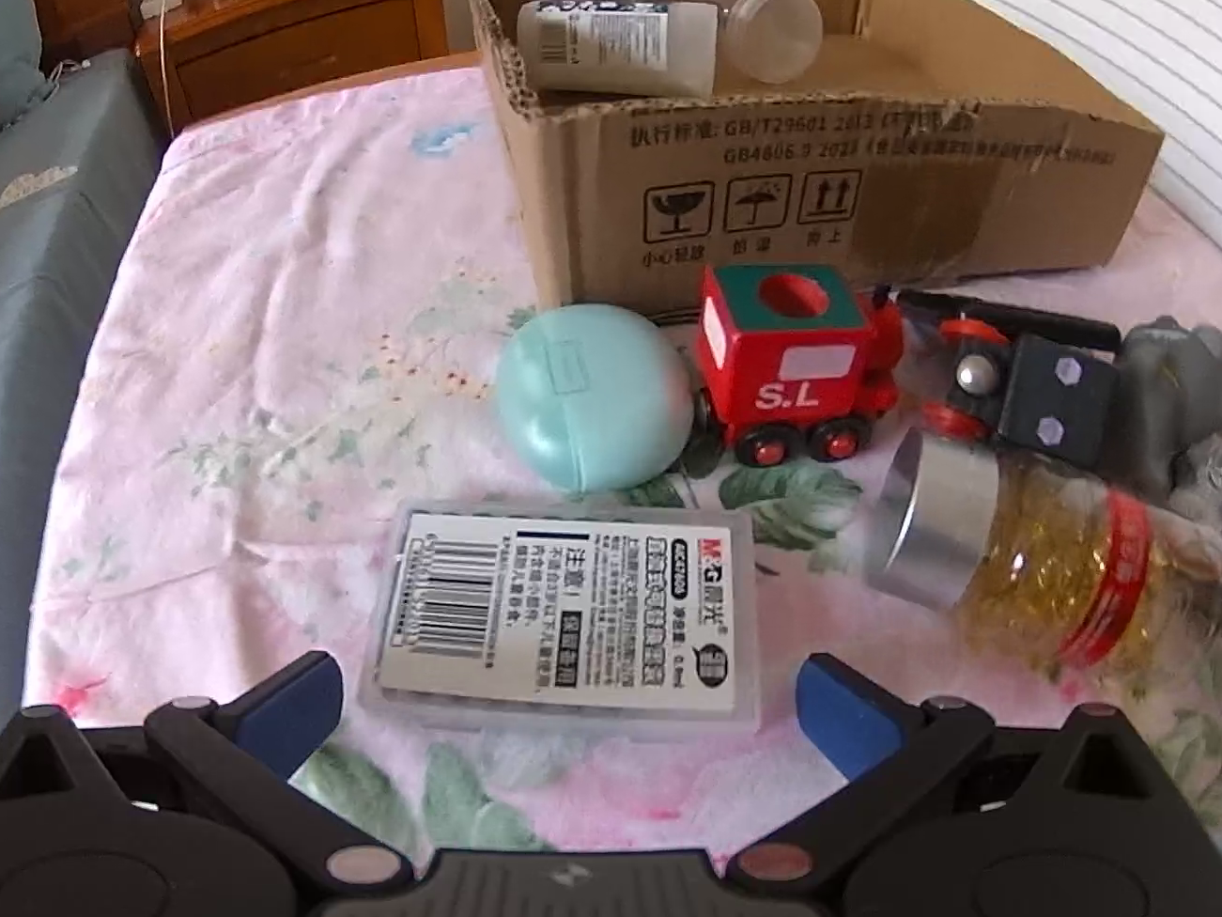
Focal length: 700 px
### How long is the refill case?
0.086 m

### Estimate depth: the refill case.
0.155 m

